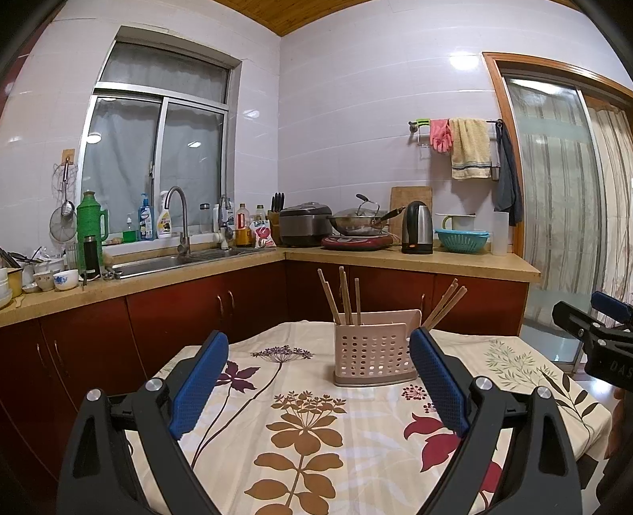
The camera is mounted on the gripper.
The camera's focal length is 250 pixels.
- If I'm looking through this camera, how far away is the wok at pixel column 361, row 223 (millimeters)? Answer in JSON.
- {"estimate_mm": 1211}
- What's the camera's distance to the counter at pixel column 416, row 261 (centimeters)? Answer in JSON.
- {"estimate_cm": 85.7}
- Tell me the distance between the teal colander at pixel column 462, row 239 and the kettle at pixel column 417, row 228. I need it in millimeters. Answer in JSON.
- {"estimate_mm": 244}
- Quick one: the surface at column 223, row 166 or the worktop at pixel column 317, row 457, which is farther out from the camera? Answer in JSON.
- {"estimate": "surface at column 223, row 166"}
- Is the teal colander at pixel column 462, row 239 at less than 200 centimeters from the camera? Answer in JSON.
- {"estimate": true}
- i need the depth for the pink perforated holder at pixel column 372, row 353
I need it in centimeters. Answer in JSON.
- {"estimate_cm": 44.7}
